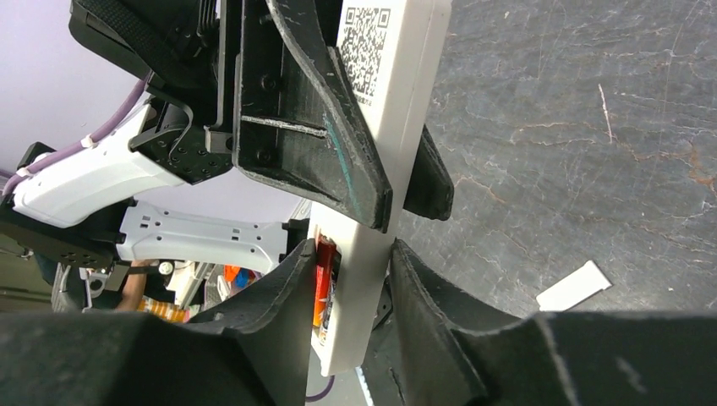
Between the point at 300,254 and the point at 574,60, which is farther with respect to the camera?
the point at 574,60

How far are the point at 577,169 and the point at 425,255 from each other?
0.21 m

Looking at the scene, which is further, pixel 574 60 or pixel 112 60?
pixel 574 60

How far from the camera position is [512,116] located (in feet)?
1.45

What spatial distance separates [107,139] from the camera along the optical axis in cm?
29.9

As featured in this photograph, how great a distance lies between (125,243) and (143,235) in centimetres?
1.9

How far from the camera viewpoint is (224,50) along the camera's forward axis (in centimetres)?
15.3

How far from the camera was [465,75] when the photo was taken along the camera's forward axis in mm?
534

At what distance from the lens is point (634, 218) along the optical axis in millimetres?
309

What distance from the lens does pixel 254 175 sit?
0.488 ft

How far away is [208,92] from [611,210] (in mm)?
348

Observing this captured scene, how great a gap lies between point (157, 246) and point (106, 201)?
10.2 centimetres

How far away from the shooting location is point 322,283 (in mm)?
149

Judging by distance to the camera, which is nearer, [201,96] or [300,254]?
[300,254]

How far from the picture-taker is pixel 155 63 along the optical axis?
21.0 cm

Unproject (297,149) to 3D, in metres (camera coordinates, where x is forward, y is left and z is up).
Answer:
(0.143, 0.023, 0.021)

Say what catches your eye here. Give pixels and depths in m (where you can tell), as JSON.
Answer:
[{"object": "red battery", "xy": [322, 279]}, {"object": "remote control", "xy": [397, 101], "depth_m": 0.110}]

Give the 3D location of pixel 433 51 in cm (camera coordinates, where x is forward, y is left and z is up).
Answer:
(10.8, -2.3, 4.5)
